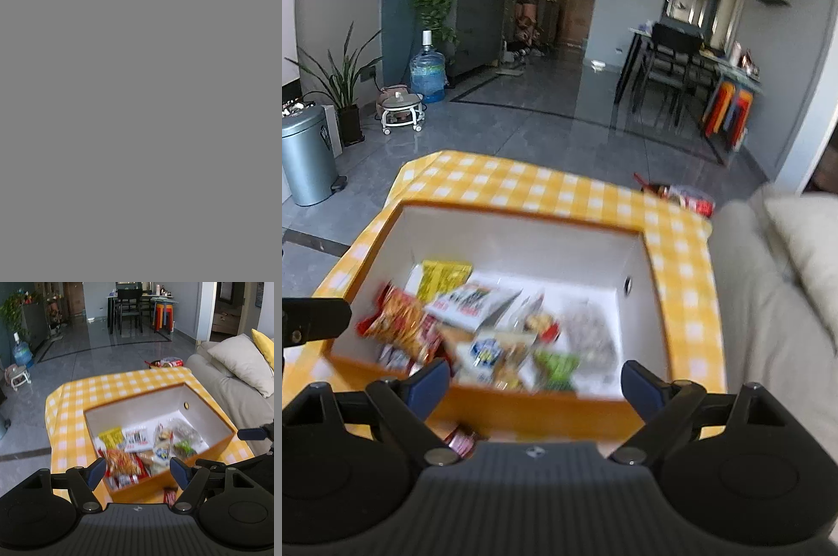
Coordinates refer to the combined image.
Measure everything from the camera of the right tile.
Q: How far from the camera would you say the metal bin located at [306, 158] is?
A: 914 millimeters, roughly.
Q: How far from the camera would you say the yellow checked cloth located at [524, 184] is?
A: 599 millimeters, roughly.
Q: How far from the camera would you say the red packet located at [460, 441] is?
A: 270 millimeters, roughly.
Q: How far from the camera would you say the point at [696, 39] is?
A: 1814 millimeters, roughly.
